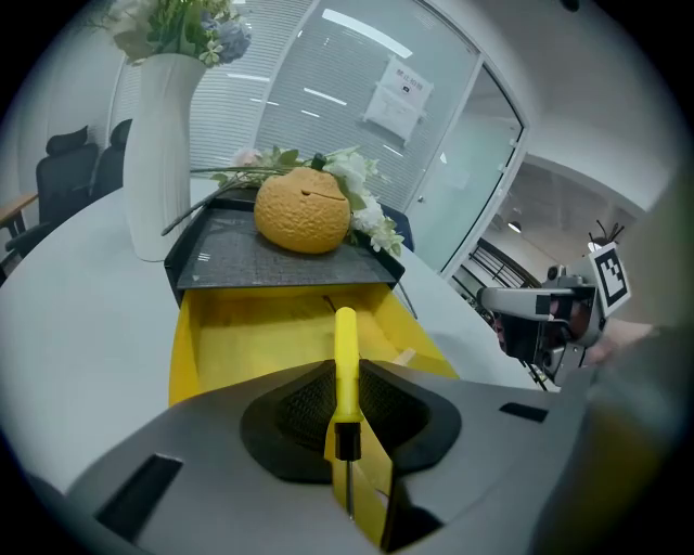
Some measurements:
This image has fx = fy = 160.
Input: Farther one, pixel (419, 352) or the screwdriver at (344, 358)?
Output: Pixel (419, 352).
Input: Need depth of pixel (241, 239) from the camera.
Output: 5.4 in.
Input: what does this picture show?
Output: it shows a gripper holding a yellow screwdriver near an open yellow drawer on a white table in an office.
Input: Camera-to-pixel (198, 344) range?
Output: 3.8 in.
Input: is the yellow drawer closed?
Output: no, it's open.
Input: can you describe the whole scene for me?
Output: a gripper is holding a yellow-handled screwdriver in front of an open yellow drawer on a white table. an orange, fruit-shaped object and some artificial-looking flowers sit on or around the dark top of the drawer unit, with a tall white vase of flowers to the left. behind the table there are dark office chairs and glass partitions, and another gripper-like device with a black and white marker is on the right.
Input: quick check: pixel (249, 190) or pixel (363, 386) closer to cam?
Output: Pixel (363, 386).
